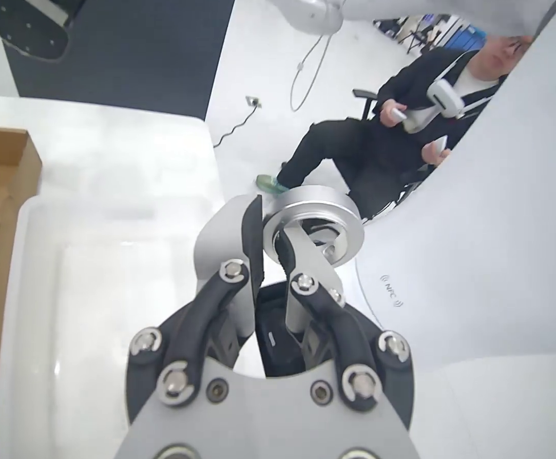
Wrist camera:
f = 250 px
Q: Give the 3D distance separating the surface at (90, 167) and the surface at (344, 78).
A: 334.3cm
Q: Need depth of the surface at (103, 361) from the camera.
A: 26.8cm
Q: how far between the surface at (151, 268) and the surface at (322, 118)
A: 227.6cm
Q: From the camera, how far is the surface at (344, 78)?
A: 296.8cm
Q: Estimate how far from the lens the surface at (30, 452) is.
A: 20.5cm
Q: camera to the surface at (206, 360) distance pls
A: 6.4cm
